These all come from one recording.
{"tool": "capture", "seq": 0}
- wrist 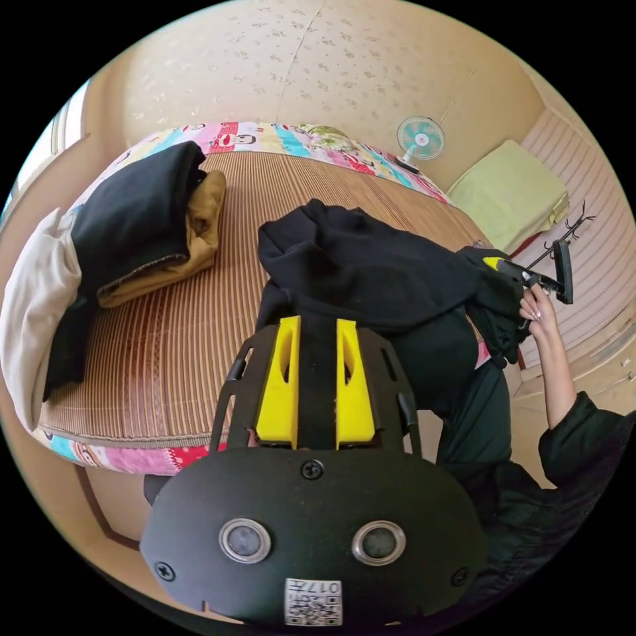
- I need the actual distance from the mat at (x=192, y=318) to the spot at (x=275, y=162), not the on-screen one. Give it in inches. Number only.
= 24.7
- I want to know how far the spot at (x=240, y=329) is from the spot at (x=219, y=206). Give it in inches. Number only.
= 10.2
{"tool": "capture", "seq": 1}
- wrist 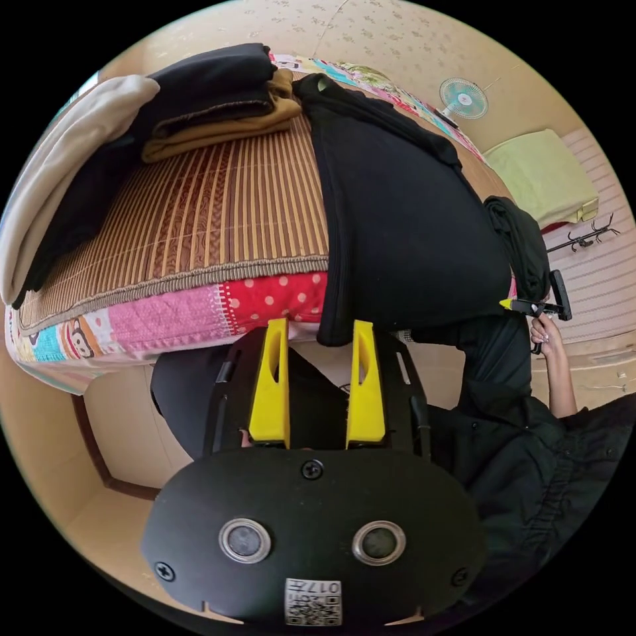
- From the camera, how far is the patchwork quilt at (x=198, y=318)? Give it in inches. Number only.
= 5.3
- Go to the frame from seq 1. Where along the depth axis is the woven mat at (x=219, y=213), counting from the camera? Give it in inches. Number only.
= 5.6
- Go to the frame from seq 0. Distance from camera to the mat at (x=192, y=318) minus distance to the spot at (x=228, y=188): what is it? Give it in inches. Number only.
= -5.6
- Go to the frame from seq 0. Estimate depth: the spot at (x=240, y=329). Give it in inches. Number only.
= 9.2
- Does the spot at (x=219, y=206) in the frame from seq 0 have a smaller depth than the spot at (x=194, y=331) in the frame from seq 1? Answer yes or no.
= No
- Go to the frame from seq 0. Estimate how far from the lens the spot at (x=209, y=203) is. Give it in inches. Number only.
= 9.4
